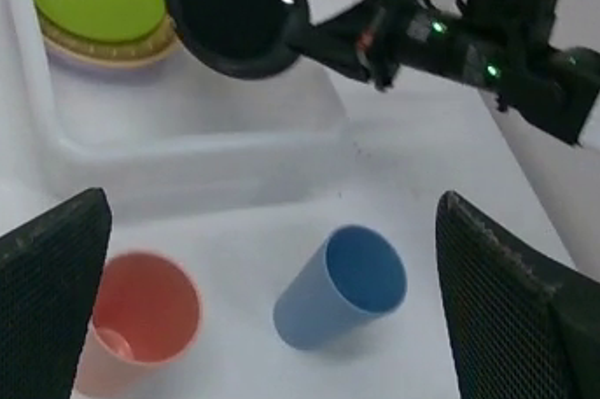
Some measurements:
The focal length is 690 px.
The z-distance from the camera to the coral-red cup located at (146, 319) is 22 inches.
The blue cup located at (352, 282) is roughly 3 inches across.
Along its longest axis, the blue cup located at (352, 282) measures 5 inches.
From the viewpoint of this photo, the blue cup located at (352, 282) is 26 inches away.
